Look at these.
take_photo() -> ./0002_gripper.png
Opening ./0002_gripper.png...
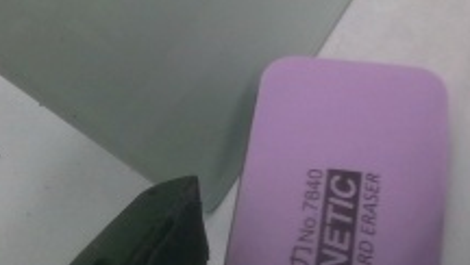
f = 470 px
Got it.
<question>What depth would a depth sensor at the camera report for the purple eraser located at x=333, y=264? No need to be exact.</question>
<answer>About 10 cm.</answer>
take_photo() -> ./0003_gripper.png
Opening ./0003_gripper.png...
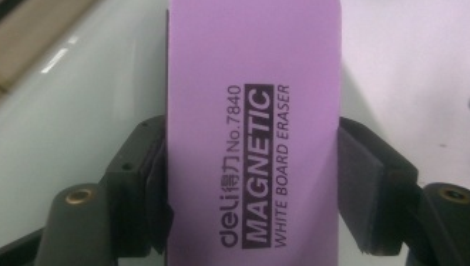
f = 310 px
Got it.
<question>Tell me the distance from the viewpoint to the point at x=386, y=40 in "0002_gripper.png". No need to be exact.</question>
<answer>About 16 cm.</answer>
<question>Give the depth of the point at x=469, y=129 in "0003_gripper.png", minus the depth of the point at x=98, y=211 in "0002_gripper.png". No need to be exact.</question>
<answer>16 cm.</answer>
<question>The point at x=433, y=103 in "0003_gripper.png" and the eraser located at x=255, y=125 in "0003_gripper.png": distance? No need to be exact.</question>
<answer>About 33 cm.</answer>
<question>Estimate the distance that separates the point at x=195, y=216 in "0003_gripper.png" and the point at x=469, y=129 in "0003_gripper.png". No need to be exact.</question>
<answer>About 34 cm.</answer>
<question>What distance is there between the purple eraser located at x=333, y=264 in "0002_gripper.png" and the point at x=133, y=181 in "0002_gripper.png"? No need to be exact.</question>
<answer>About 8 cm.</answer>
